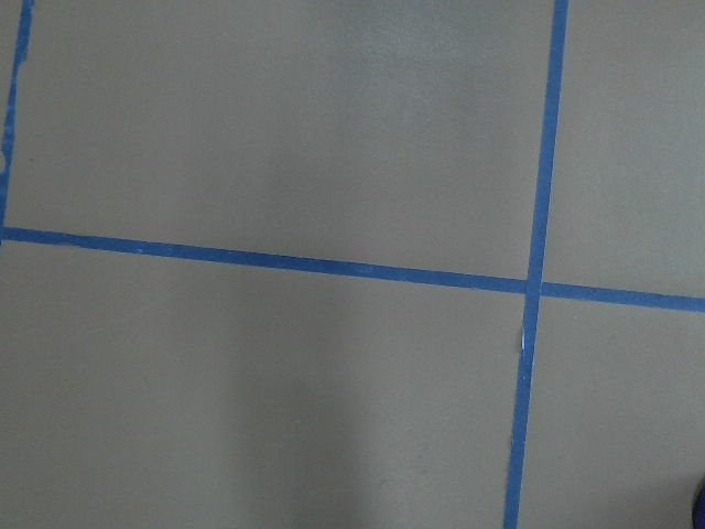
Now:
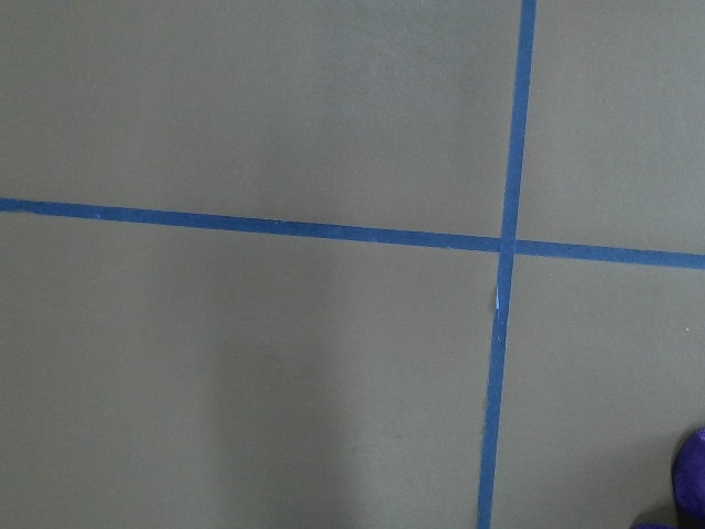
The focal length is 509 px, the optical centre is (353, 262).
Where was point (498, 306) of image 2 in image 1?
[524, 346]
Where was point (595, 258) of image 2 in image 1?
[619, 301]
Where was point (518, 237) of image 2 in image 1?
[544, 280]
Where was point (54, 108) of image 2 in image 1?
[101, 147]
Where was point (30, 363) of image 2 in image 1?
[70, 390]
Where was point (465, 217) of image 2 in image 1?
[492, 259]
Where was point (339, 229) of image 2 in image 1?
[371, 268]
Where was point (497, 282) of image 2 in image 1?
[523, 323]
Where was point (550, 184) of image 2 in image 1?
[575, 229]
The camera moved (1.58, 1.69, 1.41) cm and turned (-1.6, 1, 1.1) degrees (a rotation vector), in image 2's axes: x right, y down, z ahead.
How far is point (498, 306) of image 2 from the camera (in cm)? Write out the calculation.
Match in image 1: (524, 346)
Lens distortion: small
Without the rotation = (524, 346) rotated by (1.6, -1, -1.1) degrees = (515, 328)
Shift in y = 328 - 306 = 22 px
Pixels from centre = 328 - 262 = 66 px
Depth = (focal length · move down - pixels from centre · move ahead) / shift = (509 · 1.69 - 66 · 1.41) / 22 = (860.21 - 93.06) / 22 = 767.15 / 22 = 34.9 cm
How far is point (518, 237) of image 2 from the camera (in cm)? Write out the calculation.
Match in image 1: (544, 280)
Lens distortion: small
Without the rotation = (544, 280) rotated by (1.6, -1, -1.1) degrees = (534, 262)
Shift in y = 262 - 237 = 25 px
Pixels from centre = 262 - 262 = 0 px
Depth = (focal length · move down - pixels from centre · move ahead) / shift = (509 · 1.69 - 0 · 1.41) / 25 = (860.21 - 0) / 25 = 860.21 / 25 = 34.4 cm
